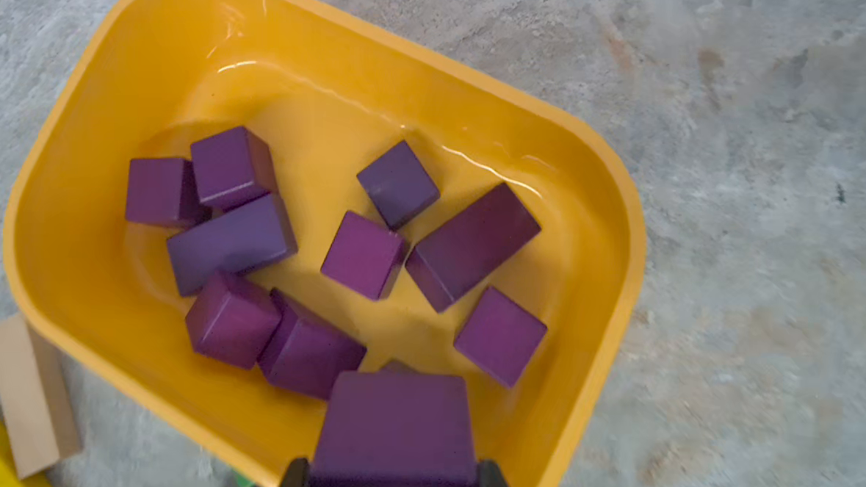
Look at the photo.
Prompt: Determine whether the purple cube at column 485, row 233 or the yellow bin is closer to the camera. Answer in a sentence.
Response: Of the purple cube at column 485, row 233 and the yellow bin, nearest the camera position is the purple cube.

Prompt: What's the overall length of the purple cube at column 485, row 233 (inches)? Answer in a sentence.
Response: The longest measurement of the purple cube at column 485, row 233 is around 2.2 inches.

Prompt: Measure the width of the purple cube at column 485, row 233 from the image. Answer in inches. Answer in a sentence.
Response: The real-world width of the purple cube at column 485, row 233 is close to 1.1 inches.

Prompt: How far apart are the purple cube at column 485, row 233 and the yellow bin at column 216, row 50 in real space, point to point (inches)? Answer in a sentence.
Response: The estimated distance from the yellow bin at column 216, row 50 to the purple cube at column 485, row 233 is 6.3 inches.

